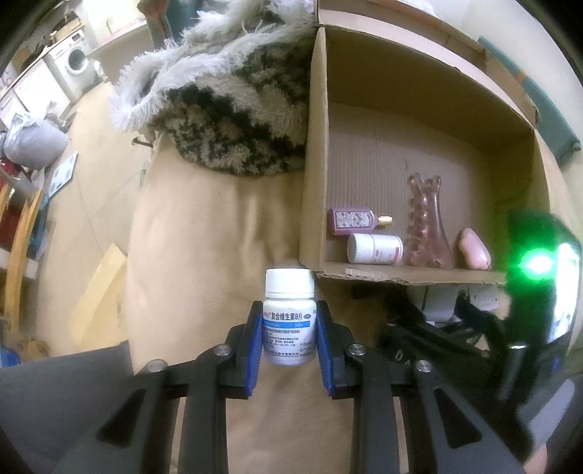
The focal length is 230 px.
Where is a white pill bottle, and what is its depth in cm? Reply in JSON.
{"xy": [288, 305], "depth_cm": 9.8}
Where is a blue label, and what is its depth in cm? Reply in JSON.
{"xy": [268, 323], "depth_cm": 10.0}
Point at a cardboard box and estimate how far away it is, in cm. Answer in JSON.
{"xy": [397, 106], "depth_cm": 18.8}
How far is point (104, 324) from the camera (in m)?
0.470
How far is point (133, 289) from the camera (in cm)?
18.1
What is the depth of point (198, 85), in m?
0.161
